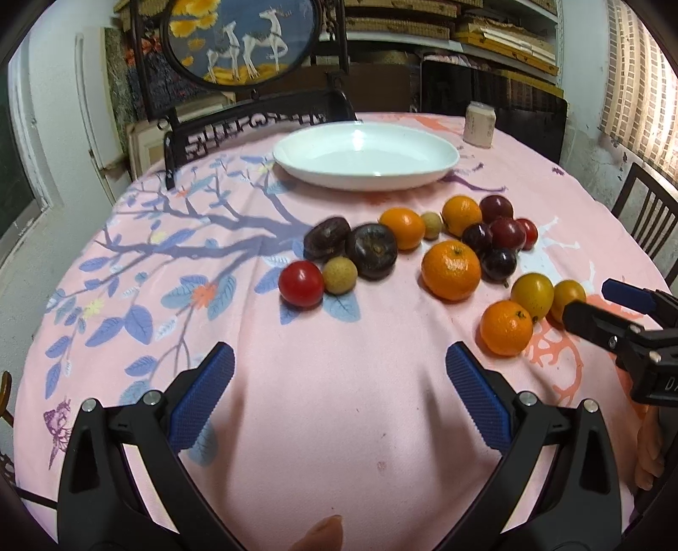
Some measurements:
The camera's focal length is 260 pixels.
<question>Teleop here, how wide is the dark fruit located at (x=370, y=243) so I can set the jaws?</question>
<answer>approx. 4 cm</answer>
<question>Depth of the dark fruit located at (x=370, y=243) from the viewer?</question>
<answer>approx. 19 cm</answer>
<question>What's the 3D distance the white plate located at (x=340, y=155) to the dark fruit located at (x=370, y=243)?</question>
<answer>approx. 23 cm</answer>
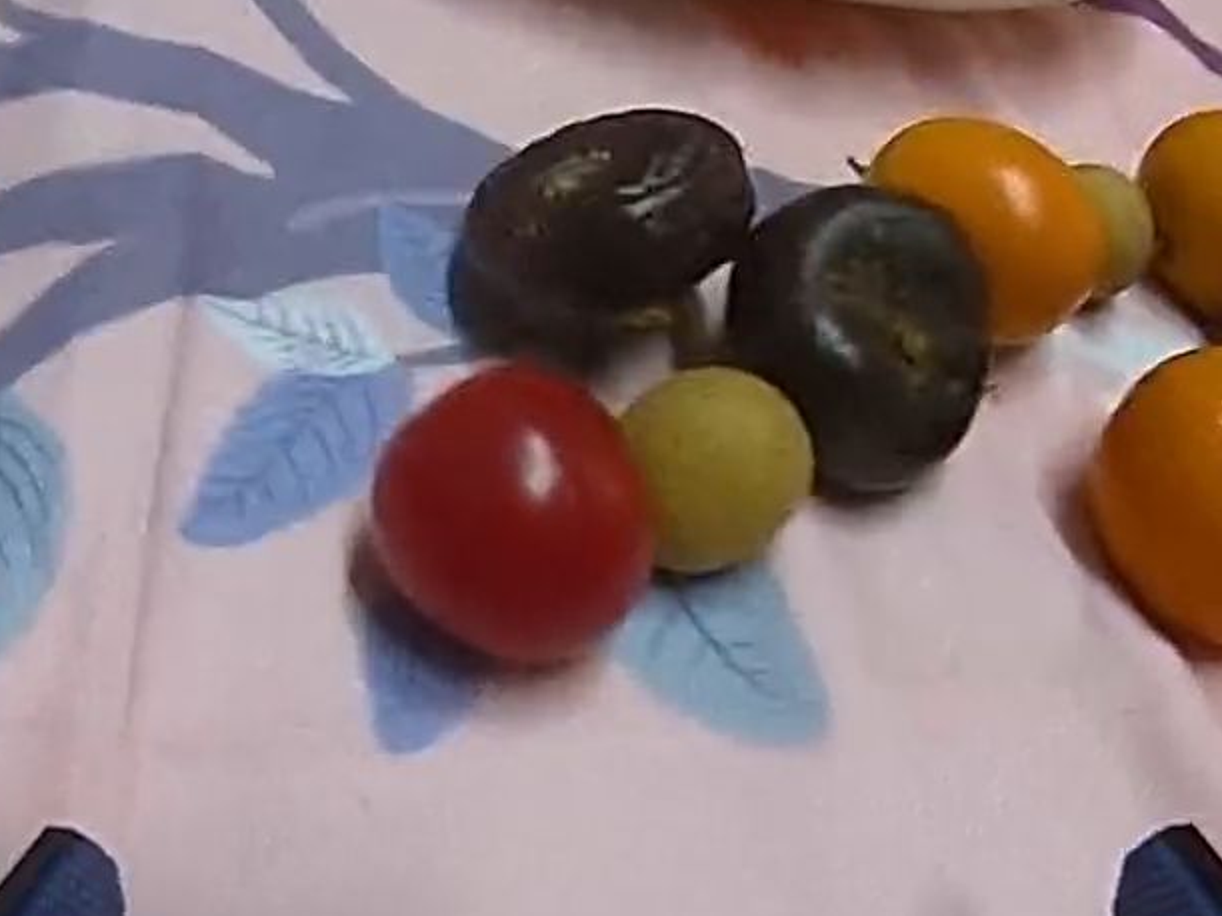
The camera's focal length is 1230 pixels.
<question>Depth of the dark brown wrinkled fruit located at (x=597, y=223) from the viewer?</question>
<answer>approx. 16 cm</answer>
